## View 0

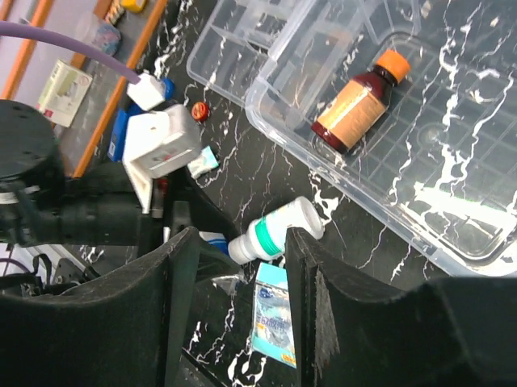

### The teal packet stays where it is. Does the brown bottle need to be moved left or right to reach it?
Left

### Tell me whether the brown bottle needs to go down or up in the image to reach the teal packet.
Down

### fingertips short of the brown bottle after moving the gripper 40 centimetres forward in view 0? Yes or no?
No

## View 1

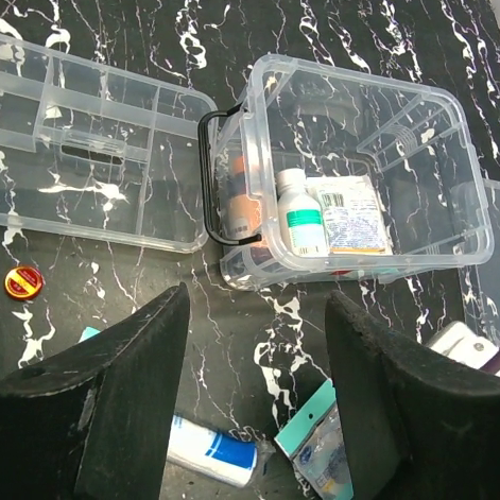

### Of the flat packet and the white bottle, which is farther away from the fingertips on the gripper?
The flat packet

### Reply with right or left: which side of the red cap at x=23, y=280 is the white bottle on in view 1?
Right

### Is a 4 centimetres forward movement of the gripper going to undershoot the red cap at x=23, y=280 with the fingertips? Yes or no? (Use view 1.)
Yes

